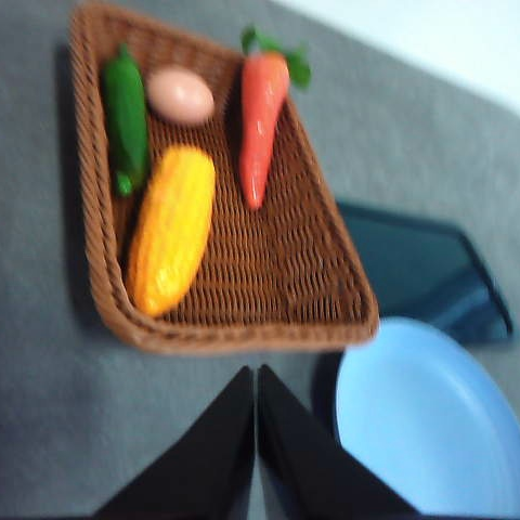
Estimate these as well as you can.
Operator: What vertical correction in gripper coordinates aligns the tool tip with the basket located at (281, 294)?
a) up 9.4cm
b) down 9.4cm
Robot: b
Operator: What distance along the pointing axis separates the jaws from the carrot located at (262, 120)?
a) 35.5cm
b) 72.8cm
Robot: a
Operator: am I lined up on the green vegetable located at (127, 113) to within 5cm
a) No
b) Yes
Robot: a
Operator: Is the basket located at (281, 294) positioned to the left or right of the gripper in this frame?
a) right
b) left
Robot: a
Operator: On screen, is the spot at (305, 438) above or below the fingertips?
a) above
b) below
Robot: b
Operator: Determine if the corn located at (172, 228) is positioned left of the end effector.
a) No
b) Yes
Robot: b
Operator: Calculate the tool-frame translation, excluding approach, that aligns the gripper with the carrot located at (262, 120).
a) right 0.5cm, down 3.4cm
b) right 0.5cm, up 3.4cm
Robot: b
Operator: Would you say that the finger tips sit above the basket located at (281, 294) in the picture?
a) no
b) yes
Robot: a
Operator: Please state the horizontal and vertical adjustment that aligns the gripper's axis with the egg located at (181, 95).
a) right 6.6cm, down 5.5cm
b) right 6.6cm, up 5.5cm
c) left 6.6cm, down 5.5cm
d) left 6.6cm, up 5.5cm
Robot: d
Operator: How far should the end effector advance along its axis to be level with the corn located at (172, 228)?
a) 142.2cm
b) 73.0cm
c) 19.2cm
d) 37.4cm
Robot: c
